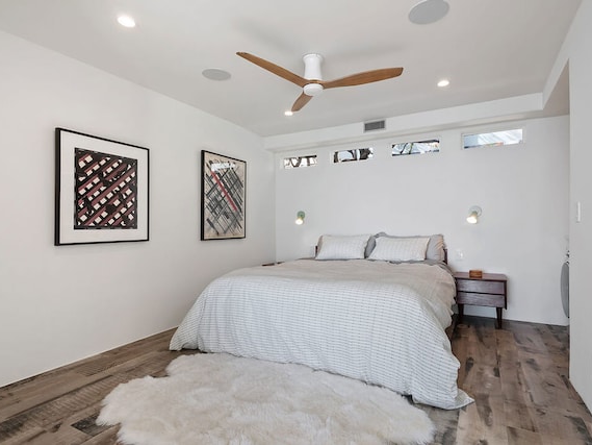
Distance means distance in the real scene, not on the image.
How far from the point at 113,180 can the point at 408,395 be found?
294cm

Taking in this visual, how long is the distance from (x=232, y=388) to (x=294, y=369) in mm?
472

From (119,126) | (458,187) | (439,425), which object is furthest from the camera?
(458,187)

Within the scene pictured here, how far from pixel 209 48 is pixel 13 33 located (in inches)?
53.6

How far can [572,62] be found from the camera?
217 cm

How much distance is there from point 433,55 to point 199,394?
3.03 metres

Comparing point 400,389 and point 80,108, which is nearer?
point 400,389

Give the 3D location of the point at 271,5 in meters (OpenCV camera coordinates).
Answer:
(-0.15, -1.36, 2.12)

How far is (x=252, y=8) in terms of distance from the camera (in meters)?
2.16

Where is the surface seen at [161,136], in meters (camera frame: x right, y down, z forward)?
(-1.41, -0.91, 3.61)

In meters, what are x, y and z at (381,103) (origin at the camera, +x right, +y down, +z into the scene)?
(0.96, -1.33, 3.74)

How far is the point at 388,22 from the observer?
2.26 meters

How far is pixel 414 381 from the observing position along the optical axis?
2.02 metres

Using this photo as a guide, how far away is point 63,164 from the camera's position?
2.74m

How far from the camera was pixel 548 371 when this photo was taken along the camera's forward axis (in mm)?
2377

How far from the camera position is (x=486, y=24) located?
7.41 feet

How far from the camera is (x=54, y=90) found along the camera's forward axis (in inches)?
108

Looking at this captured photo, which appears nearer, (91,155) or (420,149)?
(91,155)

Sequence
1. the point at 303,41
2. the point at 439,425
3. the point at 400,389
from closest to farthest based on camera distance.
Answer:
1. the point at 439,425
2. the point at 400,389
3. the point at 303,41

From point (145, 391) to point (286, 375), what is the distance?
917 mm

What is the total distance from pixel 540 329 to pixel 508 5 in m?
3.04

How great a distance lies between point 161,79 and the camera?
3.23 m

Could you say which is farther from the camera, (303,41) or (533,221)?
(533,221)
